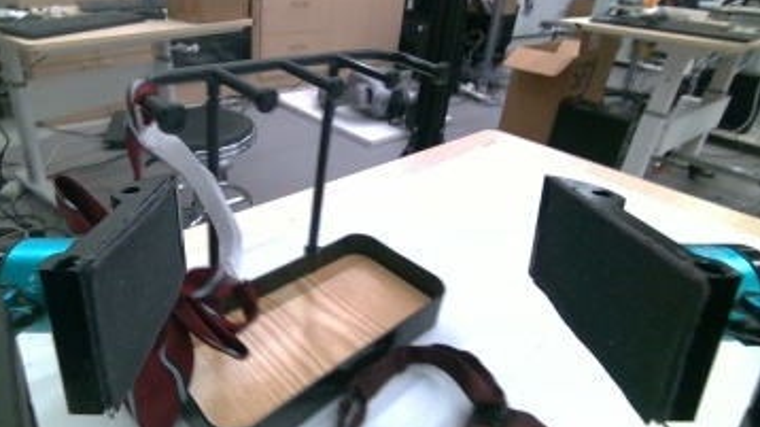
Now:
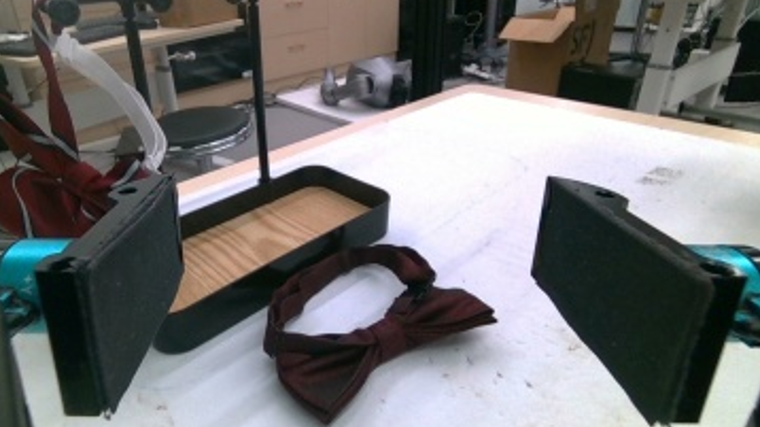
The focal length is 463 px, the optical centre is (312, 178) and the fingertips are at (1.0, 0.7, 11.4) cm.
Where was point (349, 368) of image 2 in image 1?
out of view
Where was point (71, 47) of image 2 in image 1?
[154, 137]
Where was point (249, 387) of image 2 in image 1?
out of view
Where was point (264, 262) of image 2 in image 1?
[324, 360]
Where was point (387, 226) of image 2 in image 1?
[439, 315]
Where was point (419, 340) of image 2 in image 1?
out of view
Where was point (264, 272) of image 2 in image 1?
[329, 379]
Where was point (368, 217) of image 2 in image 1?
[426, 311]
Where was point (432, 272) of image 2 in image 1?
[500, 391]
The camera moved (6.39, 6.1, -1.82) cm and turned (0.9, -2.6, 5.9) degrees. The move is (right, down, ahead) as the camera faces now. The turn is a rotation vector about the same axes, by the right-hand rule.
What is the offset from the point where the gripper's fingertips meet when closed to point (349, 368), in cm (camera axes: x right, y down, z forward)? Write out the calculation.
Same point in image 1: out of view, so can't triangulate
Depth by eye ~ 23.3 cm
Right of the camera = (x - centre x) * depth / focal length = (349 - 312) * 23.3 / 463 = 1.9 cm
Down from the camera = (y - centre y) * depth / focal length = (368 - 178) * 23.3 / 463 = 9.6 cm
From the fingertips = (right, down, depth) - fingertips = (1.9, 9.6, 23.3) - (1.0, 0.7, 11.4) = (0.9, 8.9, 11.9) cm
Between the fingers? no
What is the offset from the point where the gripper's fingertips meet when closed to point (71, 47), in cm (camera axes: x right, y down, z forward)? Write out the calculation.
Same point in image 1: (154, 137)
Lens distortion: small
Without the rotation = (154, 137) rotated by (-0.9, 2.6, -5.9) degrees = (174, 160)
Shift in y = 160 - 47 = 113 px
Pixels from centre = 160 - 178 = -18 px
Depth = (focal length * move down - pixels from centre * move ahead) / shift = (463 * 6.1 - (-18) * (-1.82)) / 113 = (2824.3 - 32.76) / 113 = 2791.54 / 113 = 24.7 cm
Right of the camera = (x - centre x) * depth / focal length = (71 - 312) * 24.7 / 463 = -12.9 cm
Down from the camera = (y - centre y) * depth / focal length = (47 - 178) * 24.7 / 463 = -7.0 cm
From the fingertips = (right, down, depth) - fingertips = (-12.9, -7.0, 24.7) - (1.0, 0.7, 11.4) = (-13.9, -7.7, 13.3) cm
Between the fingers? no
